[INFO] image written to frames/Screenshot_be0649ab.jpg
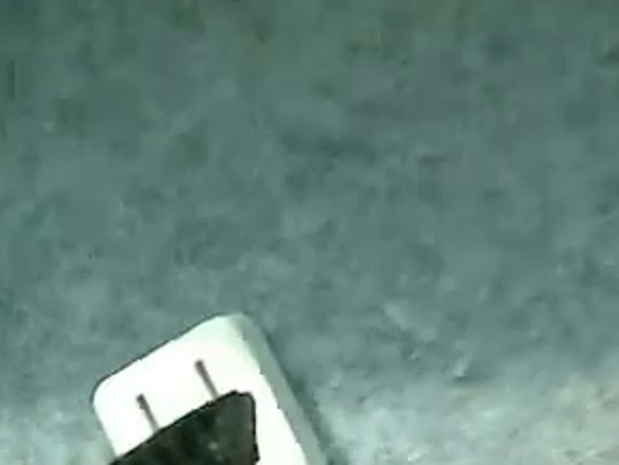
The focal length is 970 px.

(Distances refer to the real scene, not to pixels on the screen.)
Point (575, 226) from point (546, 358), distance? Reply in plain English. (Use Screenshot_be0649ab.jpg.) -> The direct distance between point (575, 226) and point (546, 358) works out to 2.5 centimetres.
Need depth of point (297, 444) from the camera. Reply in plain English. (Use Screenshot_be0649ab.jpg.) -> Looking through the camera, point (297, 444) is about 17.4 centimetres away.
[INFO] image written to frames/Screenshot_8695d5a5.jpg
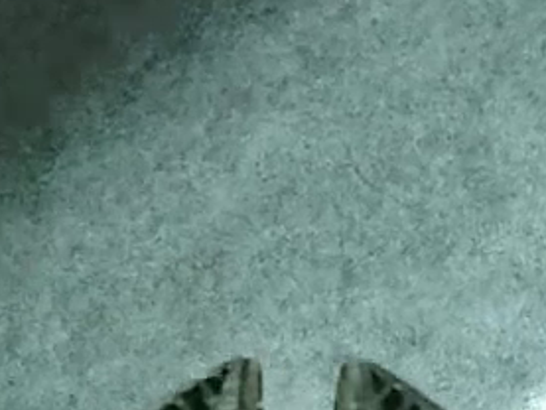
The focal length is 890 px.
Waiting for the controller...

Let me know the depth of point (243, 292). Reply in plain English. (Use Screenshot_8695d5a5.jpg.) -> From where the picture was taken, point (243, 292) is about 29.3 centimetres away.
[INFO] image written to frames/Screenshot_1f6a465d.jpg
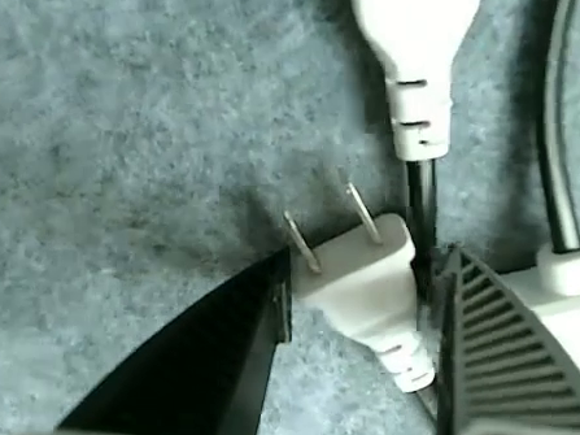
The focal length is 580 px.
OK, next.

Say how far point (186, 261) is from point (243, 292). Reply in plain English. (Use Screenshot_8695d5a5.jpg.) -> Point (243, 292) lies at a distance from point (186, 261) of about 2.3 centimetres.
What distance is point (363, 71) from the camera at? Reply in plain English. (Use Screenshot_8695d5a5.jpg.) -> The range from the camera to point (363, 71) is 31.0 centimetres.
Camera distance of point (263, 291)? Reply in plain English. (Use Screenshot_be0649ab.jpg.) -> Relative to the camera, point (263, 291) sits at a depth of 18.8 centimetres.
